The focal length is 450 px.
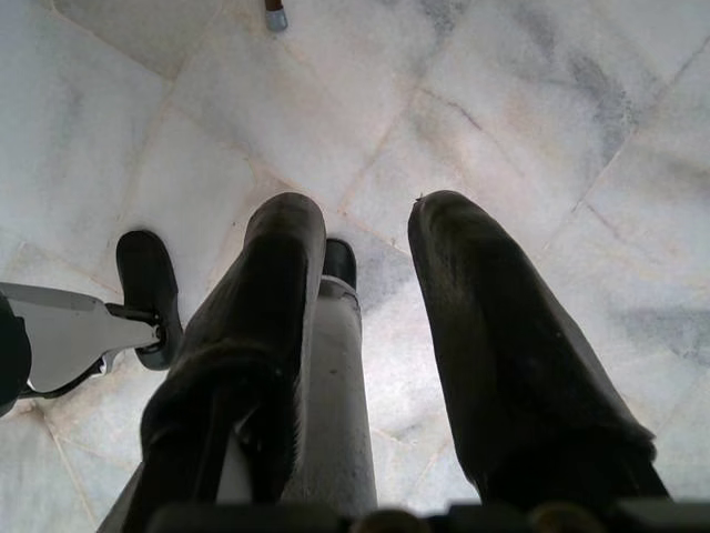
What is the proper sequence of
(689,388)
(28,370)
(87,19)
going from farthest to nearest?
(689,388), (87,19), (28,370)

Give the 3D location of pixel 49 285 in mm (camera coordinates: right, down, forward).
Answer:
(-430, 37, 617)

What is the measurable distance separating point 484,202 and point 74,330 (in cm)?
50.7

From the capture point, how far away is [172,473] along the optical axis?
2.67 inches

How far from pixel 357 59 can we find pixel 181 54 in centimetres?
23.5

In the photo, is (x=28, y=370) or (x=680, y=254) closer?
(x=28, y=370)

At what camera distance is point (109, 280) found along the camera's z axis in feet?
2.023

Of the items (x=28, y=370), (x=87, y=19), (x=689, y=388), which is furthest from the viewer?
(x=689, y=388)

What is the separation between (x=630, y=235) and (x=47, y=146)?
2.723ft

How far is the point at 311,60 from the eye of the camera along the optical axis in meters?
0.588

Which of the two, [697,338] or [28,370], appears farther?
[697,338]

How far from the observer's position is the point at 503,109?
60.3 centimetres

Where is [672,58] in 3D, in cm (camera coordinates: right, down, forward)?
(44.2, -27.9, 60.4)

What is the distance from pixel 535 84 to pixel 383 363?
1.457ft

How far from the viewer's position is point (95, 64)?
1.918ft

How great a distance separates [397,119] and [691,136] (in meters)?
0.421

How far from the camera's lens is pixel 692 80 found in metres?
0.609

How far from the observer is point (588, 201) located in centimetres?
62.6

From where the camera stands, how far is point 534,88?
0.602 m

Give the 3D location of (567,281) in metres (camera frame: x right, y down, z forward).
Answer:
(0.313, 0.032, 0.643)

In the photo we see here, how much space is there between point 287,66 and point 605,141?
1.486ft

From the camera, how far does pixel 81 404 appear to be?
639mm
